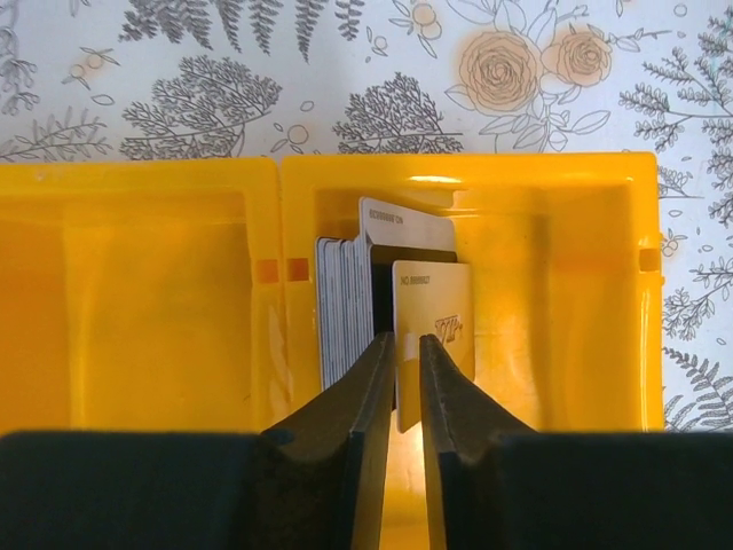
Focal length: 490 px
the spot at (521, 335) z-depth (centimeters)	22.5
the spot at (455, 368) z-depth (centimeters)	10.9
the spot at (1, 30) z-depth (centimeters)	23.9
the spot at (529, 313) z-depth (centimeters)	22.4
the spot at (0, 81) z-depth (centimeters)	23.9
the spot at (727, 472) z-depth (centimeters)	2.9
